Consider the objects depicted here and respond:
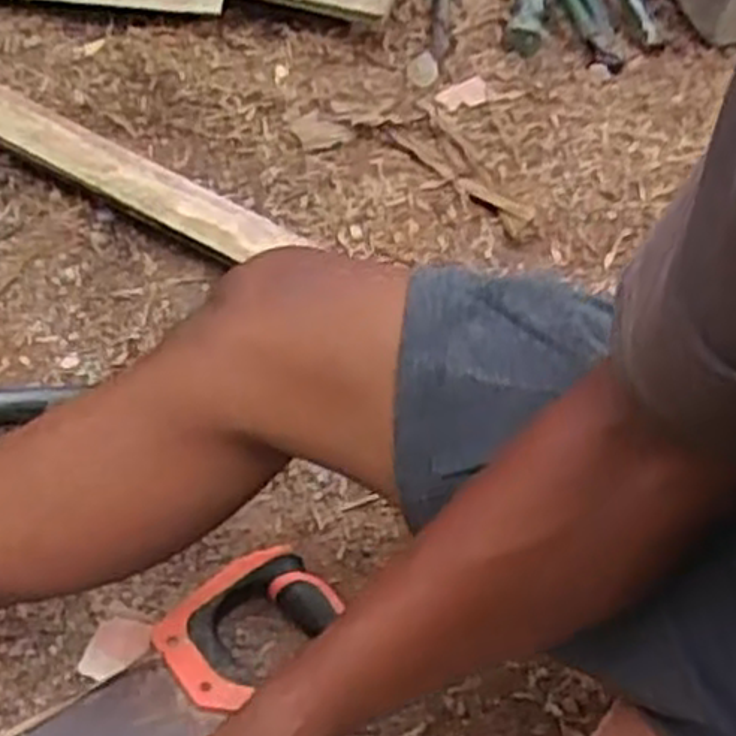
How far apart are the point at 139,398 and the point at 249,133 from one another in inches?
22.49

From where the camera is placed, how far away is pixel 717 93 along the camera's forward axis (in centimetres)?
119.7

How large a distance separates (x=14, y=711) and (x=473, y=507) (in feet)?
1.262

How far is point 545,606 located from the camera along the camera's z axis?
472 mm

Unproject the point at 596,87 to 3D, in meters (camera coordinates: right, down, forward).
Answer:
(0.246, -0.303, 1.193)

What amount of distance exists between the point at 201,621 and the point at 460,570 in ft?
0.951

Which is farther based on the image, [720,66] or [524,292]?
[720,66]

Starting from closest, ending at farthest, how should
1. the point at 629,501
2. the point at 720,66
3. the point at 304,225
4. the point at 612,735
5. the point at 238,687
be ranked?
the point at 629,501 < the point at 612,735 < the point at 238,687 < the point at 304,225 < the point at 720,66

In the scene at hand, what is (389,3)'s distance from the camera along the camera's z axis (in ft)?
3.982

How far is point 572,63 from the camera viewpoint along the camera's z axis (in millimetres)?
1221

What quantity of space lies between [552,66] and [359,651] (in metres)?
0.896

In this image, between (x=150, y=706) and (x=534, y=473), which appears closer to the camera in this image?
(x=534, y=473)

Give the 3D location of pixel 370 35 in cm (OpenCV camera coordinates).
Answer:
(-0.1, -36.8, 120.8)

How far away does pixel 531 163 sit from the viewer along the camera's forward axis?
3.610 feet

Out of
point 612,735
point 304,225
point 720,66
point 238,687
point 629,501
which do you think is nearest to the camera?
point 629,501

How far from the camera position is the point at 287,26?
3.916ft

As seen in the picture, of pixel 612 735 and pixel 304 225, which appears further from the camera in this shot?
pixel 304 225

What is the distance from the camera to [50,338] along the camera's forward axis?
0.886 metres

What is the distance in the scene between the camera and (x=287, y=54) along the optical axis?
3.832 ft

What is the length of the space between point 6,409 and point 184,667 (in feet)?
0.872

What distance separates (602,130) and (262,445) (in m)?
0.697

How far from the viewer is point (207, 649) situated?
0.691 m

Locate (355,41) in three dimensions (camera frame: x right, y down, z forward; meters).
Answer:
(-0.017, -0.359, 1.198)
